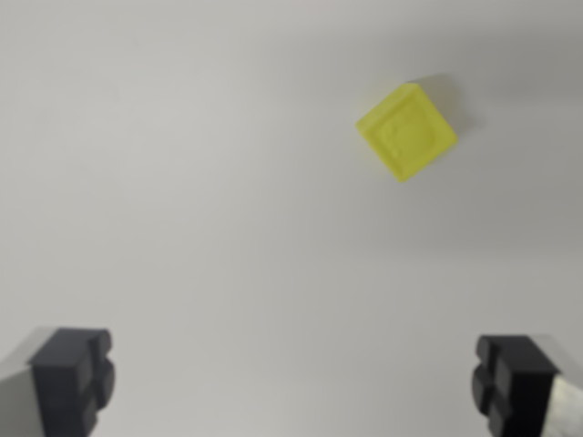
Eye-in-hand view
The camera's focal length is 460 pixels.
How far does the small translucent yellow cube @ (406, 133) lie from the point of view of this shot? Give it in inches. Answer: 14.1 inches
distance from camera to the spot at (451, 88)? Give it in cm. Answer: 39.3 centimetres
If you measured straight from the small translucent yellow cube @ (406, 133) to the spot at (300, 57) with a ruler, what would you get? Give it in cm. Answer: 11.3 centimetres
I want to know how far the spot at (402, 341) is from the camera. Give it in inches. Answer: 18.5 inches
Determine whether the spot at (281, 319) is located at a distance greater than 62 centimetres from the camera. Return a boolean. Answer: False
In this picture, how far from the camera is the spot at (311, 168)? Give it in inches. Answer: 16.5 inches
